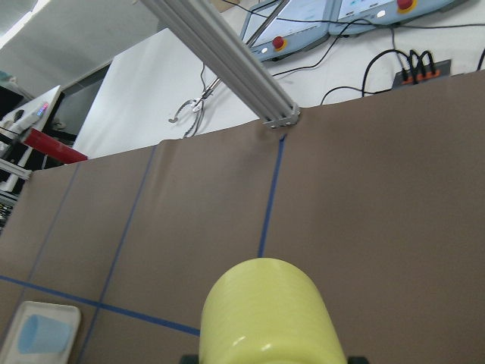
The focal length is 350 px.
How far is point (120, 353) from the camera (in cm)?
65.5
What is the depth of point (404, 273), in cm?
42.1
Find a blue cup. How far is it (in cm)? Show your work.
Location: (44, 335)
Opposite edges: (21, 331), (66, 344)
Size in pixels = √((66 - 21)² + (344 - 331)²) = 47 px
Real size ≈ 10.0 cm
Depth = focal length × real size / size in pixels = 350 × 10.0 / 47 = 74.5 cm
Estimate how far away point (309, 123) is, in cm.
61.5
